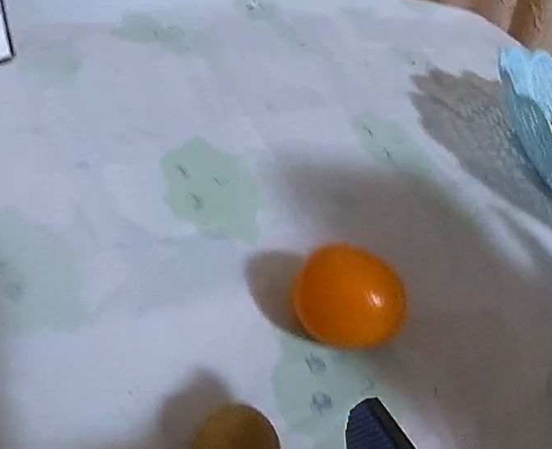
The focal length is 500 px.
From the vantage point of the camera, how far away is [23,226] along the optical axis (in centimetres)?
18.9

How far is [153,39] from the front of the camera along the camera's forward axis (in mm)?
341

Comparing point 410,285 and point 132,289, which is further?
point 410,285

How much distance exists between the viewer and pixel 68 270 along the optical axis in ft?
0.584

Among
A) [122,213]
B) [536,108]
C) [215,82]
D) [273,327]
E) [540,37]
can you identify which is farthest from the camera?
[540,37]

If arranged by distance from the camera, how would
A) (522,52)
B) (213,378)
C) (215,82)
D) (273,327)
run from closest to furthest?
(213,378) < (273,327) < (215,82) < (522,52)

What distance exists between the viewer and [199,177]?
0.770 ft

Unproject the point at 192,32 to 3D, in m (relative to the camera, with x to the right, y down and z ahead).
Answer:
(-0.058, -0.148, 0.362)

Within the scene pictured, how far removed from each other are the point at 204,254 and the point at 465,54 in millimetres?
400

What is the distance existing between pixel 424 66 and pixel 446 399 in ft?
1.036

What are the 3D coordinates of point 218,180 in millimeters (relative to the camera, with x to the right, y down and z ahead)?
(-27, -21, 236)

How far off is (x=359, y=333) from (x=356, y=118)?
176 millimetres

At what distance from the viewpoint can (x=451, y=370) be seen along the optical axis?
0.184m

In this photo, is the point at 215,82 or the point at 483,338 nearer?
the point at 483,338

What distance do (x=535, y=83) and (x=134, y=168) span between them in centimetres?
32.9

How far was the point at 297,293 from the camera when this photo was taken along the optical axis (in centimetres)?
17.5

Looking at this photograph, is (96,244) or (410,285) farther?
(410,285)

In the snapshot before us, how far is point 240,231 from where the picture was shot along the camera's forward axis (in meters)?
0.215

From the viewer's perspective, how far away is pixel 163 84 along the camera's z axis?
0.294m

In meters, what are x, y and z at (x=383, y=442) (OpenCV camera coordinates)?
(0.024, 0.043, 0.095)

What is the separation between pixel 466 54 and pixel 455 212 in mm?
287

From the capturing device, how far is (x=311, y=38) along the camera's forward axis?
1.296ft

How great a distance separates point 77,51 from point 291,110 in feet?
0.501
